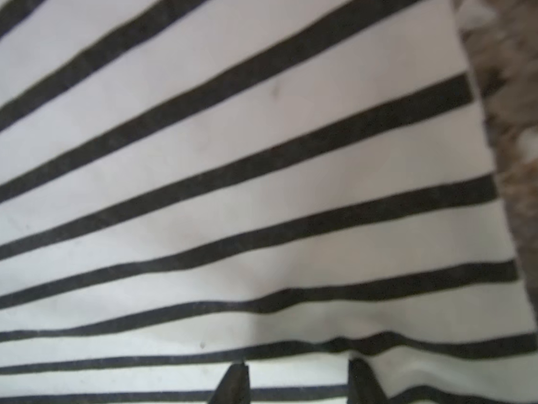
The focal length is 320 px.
<question>Is the cloth near (167, 157) on the left or right of the gripper as seen in the photo?</question>
<answer>Measured against the claw, the cloth near (167, 157) lies left.</answer>
<question>Based on the wrist camera, what up or down move of the end effector aligns it with the cloth near (167, 157)? (Unit: cm) No need to be exact.</question>
<answer>The TCP, moving up or down in the tool frame to center on the cloth near (167, 157), needs to go 6 centimeters up.</answer>
